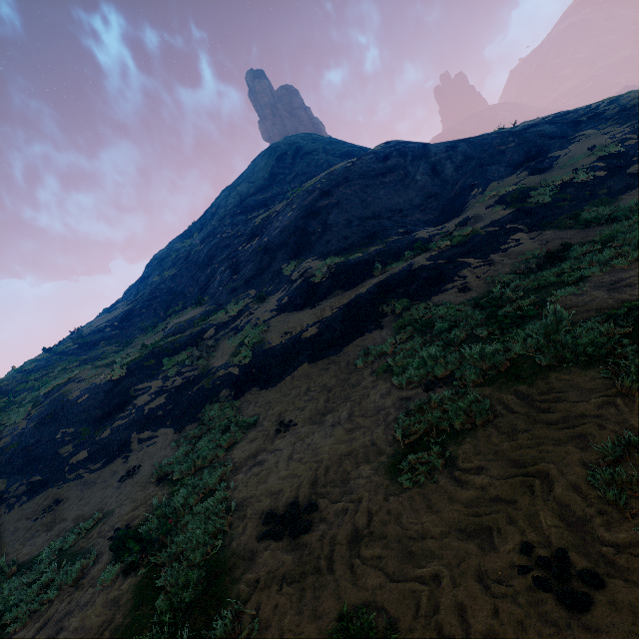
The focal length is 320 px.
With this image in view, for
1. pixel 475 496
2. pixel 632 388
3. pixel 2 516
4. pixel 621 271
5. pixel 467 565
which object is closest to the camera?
pixel 467 565

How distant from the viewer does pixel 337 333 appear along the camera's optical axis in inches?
439

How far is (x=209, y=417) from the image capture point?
10539mm

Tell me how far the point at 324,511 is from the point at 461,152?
25283mm

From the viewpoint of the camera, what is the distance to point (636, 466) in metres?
2.63

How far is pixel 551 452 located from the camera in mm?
3164

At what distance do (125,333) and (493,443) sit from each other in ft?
88.5

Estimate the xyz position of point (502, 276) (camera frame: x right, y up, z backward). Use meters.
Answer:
(5.67, 1.34, -9.88)

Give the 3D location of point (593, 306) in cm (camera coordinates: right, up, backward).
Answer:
(482, 24, -562)

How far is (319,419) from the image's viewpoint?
689 centimetres

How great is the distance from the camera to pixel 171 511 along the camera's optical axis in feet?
18.6

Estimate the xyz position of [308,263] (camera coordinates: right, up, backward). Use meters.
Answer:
(-0.61, 2.98, -16.89)

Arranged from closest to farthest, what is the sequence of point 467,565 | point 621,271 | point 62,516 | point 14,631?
point 467,565 < point 14,631 < point 621,271 < point 62,516

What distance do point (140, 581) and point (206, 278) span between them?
75.0 feet

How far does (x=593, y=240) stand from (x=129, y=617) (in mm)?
13401

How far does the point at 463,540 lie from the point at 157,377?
14.0 meters

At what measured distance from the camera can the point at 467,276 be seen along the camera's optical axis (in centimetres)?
1102

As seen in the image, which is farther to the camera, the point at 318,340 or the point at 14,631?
the point at 318,340

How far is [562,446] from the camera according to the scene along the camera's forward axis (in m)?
3.17

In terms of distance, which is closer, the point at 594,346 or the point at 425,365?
the point at 594,346

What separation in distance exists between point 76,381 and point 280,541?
17.0 metres

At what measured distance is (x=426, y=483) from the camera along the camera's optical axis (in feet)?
11.8
